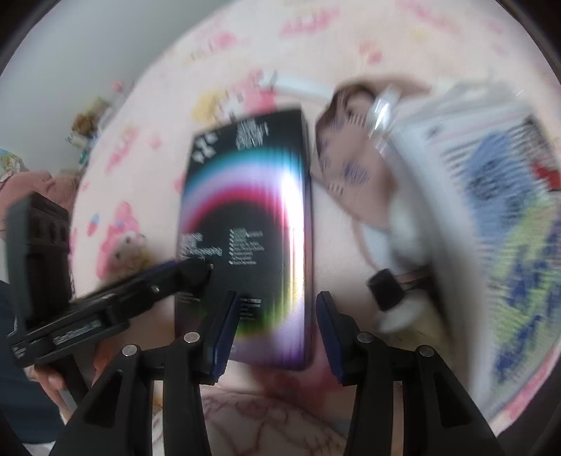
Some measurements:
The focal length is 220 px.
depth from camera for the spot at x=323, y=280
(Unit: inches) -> About 5.4 inches.
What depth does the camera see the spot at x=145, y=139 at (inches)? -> About 10.0 inches.
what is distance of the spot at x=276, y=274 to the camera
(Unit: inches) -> About 5.0 inches.
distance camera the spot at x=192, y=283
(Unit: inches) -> About 5.2 inches.
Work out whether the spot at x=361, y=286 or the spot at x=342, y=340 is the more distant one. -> The spot at x=361, y=286.
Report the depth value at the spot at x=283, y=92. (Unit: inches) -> About 7.4 inches.
